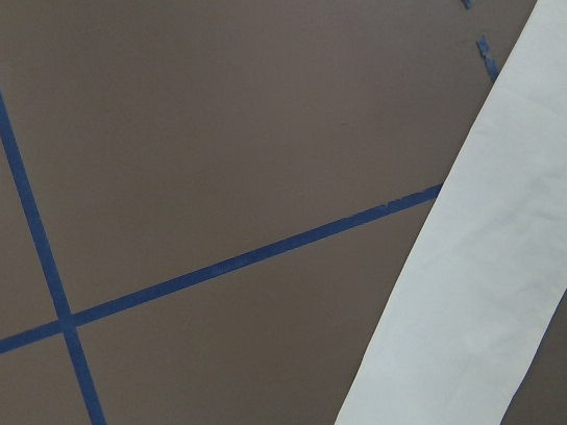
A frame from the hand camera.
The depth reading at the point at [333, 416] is 37 centimeters.
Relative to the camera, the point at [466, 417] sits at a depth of 38 centimeters.
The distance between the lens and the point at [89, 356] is 36 centimeters.
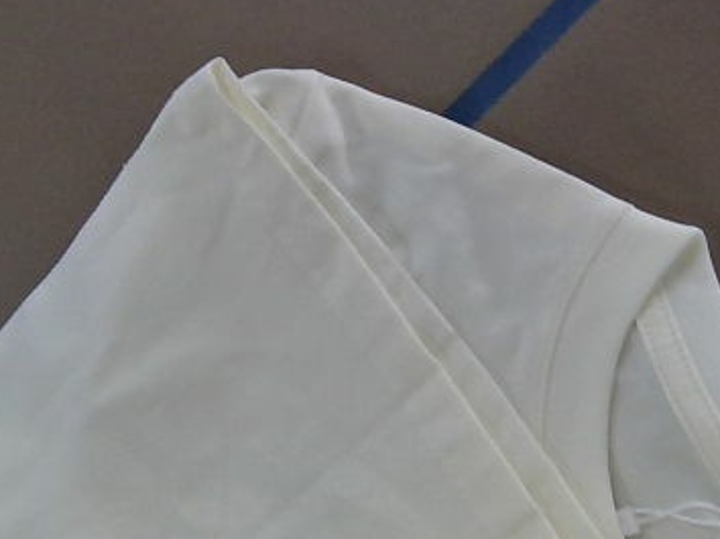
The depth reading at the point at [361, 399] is 30 centimeters.
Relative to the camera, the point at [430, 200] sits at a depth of 29 centimeters.
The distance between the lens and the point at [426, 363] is 29 centimeters.
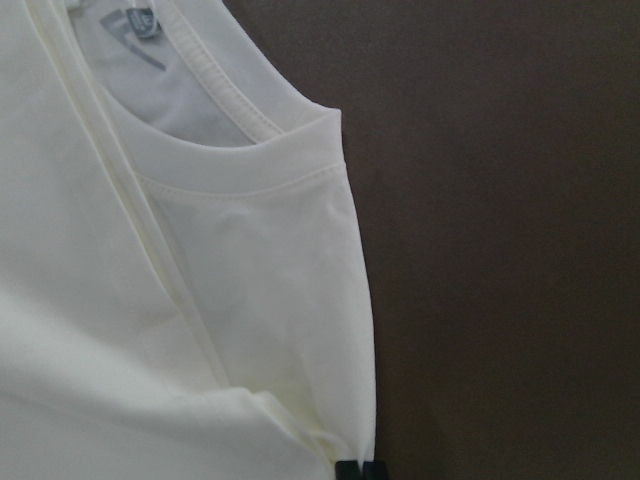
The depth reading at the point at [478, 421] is 18 centimeters.
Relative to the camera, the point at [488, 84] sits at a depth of 19 centimeters.
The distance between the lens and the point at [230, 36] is 20 centimeters.
